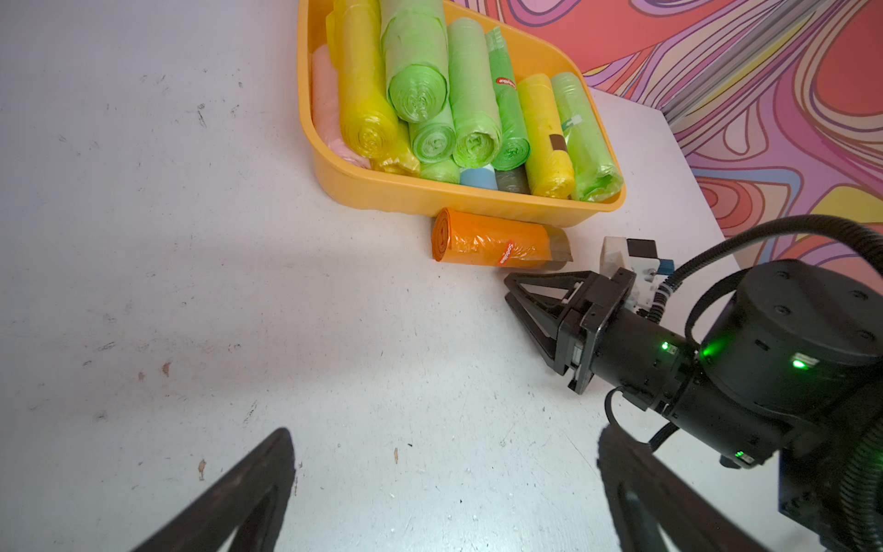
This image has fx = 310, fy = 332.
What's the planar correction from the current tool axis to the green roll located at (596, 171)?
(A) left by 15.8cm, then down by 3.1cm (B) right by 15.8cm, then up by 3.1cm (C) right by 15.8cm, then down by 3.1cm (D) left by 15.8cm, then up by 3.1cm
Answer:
(B)
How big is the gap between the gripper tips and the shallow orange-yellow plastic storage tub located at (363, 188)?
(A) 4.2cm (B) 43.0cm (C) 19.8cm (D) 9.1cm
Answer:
(C)
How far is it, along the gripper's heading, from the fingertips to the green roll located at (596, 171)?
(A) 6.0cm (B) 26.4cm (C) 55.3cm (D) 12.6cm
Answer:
(B)
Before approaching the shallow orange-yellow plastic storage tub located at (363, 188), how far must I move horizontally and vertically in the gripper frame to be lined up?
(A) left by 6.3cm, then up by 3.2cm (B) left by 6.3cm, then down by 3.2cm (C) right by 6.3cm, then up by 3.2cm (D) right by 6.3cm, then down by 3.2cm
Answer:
(A)
